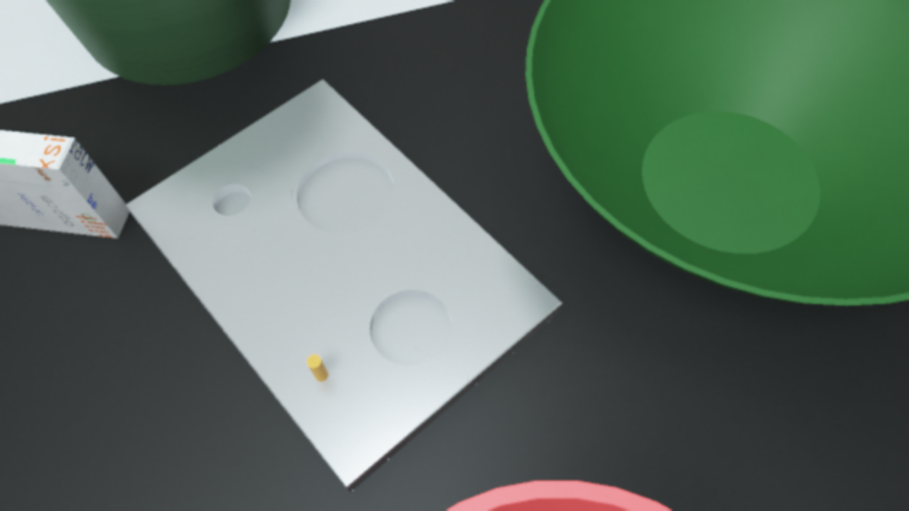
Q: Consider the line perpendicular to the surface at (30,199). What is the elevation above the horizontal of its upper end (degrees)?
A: Approximately 0°.
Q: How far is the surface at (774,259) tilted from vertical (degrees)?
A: Approximately 44°.
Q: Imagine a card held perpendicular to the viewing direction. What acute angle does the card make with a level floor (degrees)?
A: Approximately 29°.
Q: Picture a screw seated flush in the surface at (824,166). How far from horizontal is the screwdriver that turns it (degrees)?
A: Approximately 45°.
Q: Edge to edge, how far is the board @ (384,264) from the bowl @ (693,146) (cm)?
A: Approximately 3.7 cm.
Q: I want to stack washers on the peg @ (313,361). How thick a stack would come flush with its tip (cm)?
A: Approximately 1.4 cm.
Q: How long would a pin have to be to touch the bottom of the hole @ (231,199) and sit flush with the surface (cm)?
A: Approximately 0.6 cm.
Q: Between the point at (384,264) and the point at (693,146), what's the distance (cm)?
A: Approximately 14.0 cm.
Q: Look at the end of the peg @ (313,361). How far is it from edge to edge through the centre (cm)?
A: Approximately 0.5 cm.
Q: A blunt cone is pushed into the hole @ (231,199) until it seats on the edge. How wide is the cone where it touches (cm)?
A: Approximately 1.5 cm.
